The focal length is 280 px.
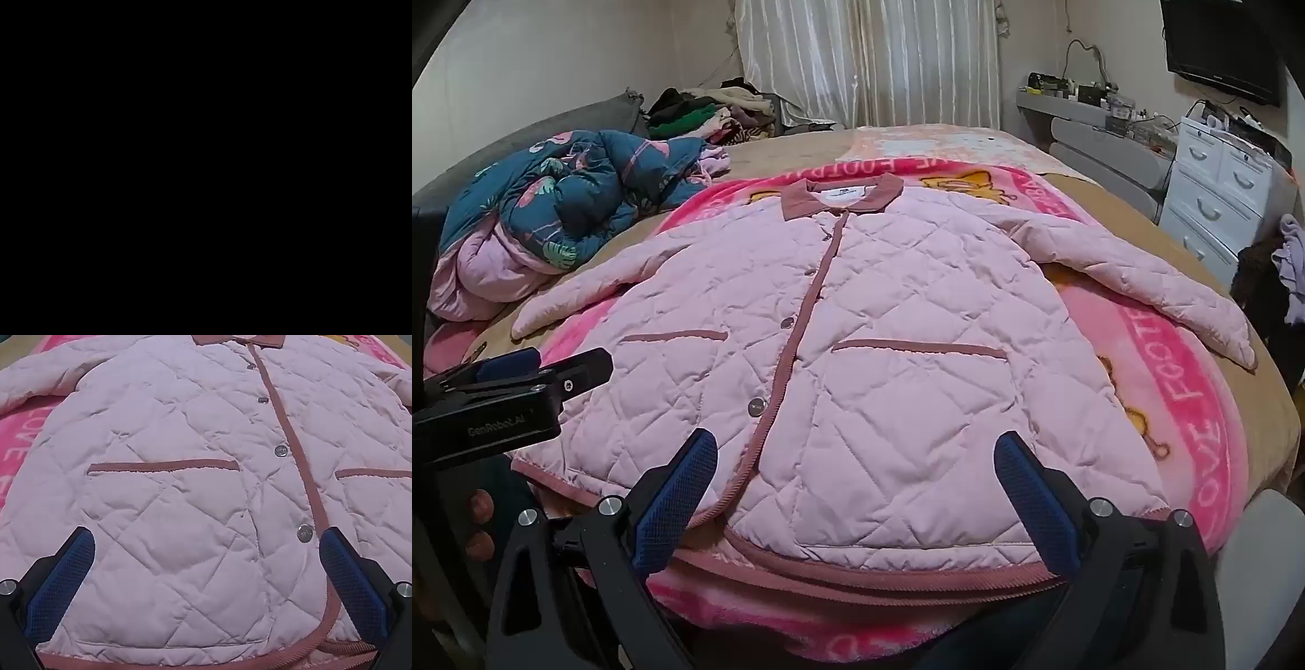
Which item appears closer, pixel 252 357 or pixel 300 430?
pixel 300 430

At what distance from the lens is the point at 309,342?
46.6 centimetres

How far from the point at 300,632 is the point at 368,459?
20.8 centimetres

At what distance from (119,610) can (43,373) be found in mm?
379

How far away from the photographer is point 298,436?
297 millimetres

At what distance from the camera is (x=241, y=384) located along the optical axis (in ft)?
1.180

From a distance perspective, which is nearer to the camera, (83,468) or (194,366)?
(83,468)

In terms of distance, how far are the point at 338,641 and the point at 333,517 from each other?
110 millimetres

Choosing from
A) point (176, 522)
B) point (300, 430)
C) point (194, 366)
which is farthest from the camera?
point (194, 366)

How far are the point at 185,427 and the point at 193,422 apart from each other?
0.042 ft

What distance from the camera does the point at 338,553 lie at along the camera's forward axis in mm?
96

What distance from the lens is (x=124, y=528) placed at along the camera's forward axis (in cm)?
21.0

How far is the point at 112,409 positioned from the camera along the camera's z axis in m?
0.306

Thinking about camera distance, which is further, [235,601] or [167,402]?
[167,402]

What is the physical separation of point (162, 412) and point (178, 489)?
0.402 ft

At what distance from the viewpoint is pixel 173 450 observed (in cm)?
26.5

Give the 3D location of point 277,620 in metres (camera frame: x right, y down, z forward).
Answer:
(0.052, 0.089, 0.186)

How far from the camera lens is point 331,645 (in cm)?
18.3

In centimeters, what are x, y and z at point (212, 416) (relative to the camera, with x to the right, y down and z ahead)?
(0.8, -9.9, 30.6)

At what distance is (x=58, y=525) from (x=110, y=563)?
60mm

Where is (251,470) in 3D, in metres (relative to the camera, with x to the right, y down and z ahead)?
(0.042, -0.030, 0.254)

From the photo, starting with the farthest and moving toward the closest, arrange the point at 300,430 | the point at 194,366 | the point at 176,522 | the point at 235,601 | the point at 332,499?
the point at 194,366, the point at 300,430, the point at 332,499, the point at 176,522, the point at 235,601

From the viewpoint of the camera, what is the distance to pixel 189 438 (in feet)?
0.913
